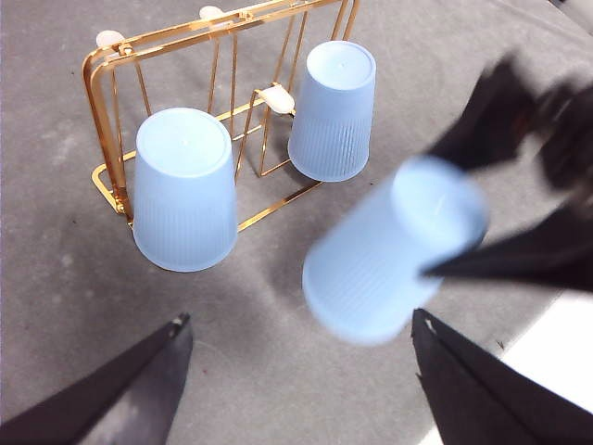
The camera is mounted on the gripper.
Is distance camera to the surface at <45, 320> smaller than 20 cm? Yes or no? no
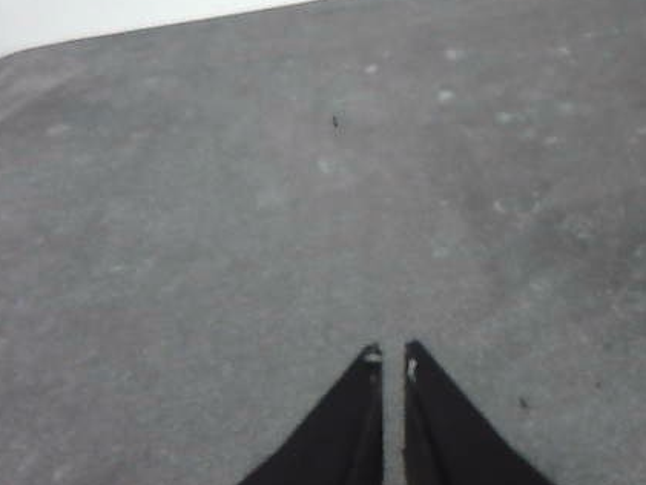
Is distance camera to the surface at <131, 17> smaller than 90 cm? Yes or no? yes
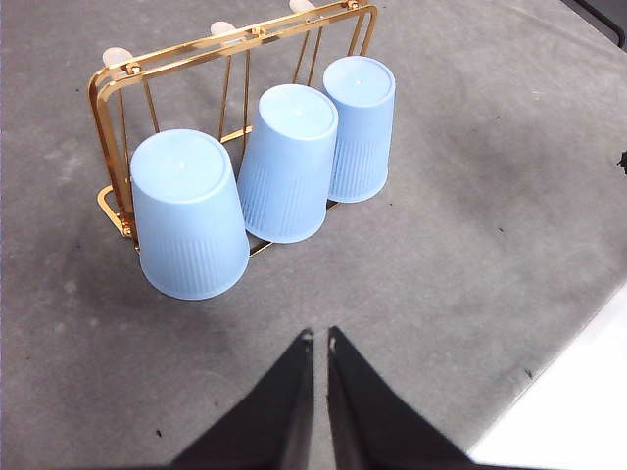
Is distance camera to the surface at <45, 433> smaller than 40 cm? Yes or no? yes
